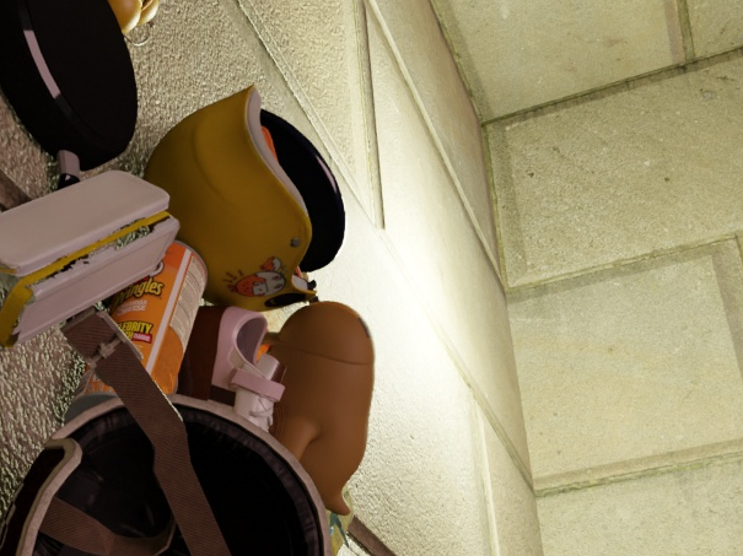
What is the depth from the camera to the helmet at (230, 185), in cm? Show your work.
Opposite edges: (192, 113), (274, 310)
Physical size across the line of sight ≈ 21.0 cm
Size in pixels = sqrt((274 - 192)^2 + (310 - 113)^2) = 213 px
Focal length ≈ 1130 px
Distance from the camera = focal length * physical size / size in pixels = 1130 * 21.0 / 213 = 111.4 cm
